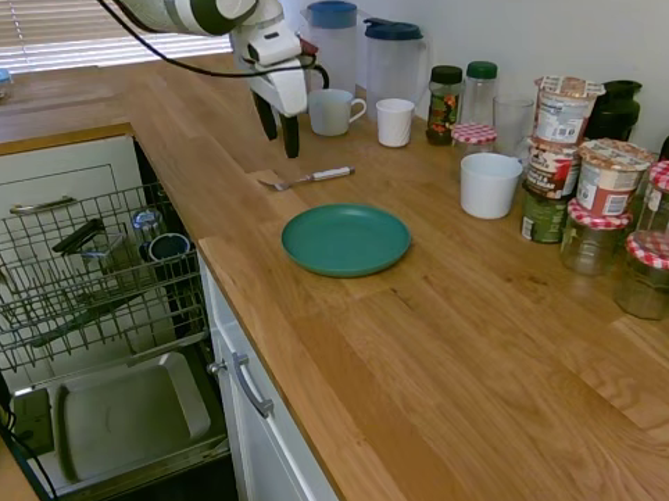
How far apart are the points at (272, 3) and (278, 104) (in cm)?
13.7
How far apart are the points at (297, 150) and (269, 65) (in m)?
0.16
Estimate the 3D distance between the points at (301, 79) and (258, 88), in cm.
10.9
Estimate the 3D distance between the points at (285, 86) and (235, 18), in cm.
11.3
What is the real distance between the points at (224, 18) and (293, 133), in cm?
22.1
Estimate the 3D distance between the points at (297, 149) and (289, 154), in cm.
1.6
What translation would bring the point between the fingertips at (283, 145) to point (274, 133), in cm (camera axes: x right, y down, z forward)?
-2.0, -2.4, 2.5
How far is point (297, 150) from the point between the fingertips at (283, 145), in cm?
4.9
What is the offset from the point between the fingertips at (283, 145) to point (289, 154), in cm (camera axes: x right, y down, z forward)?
1.4, 2.4, -4.1
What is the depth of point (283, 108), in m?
0.78
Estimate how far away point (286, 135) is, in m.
0.85
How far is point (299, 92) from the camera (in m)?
0.77
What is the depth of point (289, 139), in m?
0.86
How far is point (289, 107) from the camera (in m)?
0.78
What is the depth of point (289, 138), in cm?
85.7
